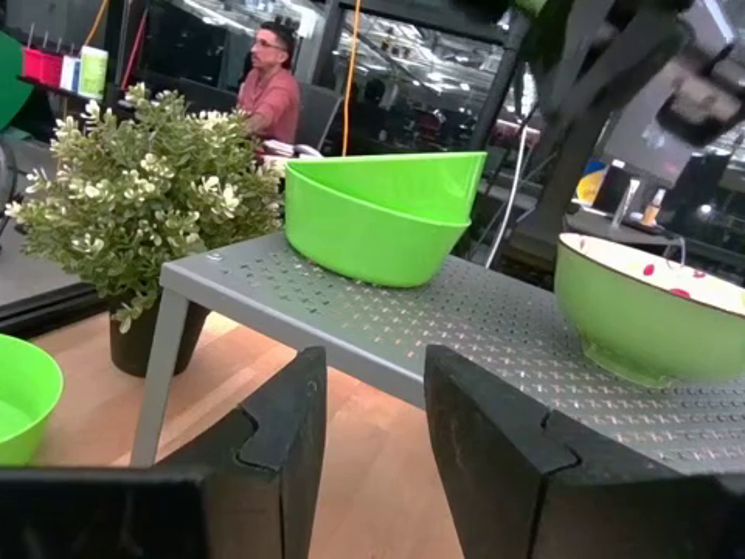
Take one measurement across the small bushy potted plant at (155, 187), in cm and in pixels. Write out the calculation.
Real span ≈ 14.8 cm
Opposite edges: (77, 274), (223, 114)
Span in pixels = √((223 - 77)² + (274 - 114)²) = 217 px
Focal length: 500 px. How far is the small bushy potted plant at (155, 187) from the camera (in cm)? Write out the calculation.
Depth = focal length × real span / span in pixels = 500 × 14.8 / 217 = 34.1 cm
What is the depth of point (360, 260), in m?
0.27
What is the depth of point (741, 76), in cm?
28.3
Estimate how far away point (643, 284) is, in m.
0.23
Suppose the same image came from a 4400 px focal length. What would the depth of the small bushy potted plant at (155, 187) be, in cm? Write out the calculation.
Depth = focal length × real span / span in pixels = 4400 × 14.8 / 217 = 300.1 cm
